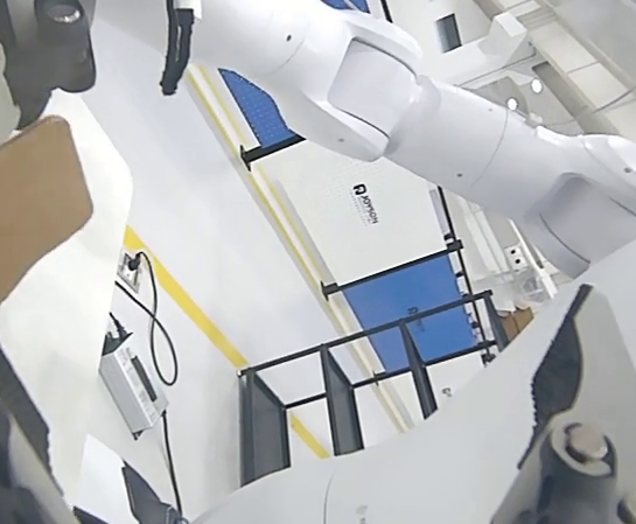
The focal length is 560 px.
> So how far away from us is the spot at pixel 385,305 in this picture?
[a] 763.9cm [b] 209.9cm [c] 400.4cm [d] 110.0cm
c
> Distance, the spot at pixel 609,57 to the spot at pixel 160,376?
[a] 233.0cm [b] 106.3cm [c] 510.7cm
c
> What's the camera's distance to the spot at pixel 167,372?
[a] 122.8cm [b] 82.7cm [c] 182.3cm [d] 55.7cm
c
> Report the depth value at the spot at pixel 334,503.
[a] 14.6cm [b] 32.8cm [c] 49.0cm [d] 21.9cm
c
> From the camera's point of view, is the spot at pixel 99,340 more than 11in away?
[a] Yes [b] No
a
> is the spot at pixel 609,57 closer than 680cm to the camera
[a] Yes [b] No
a
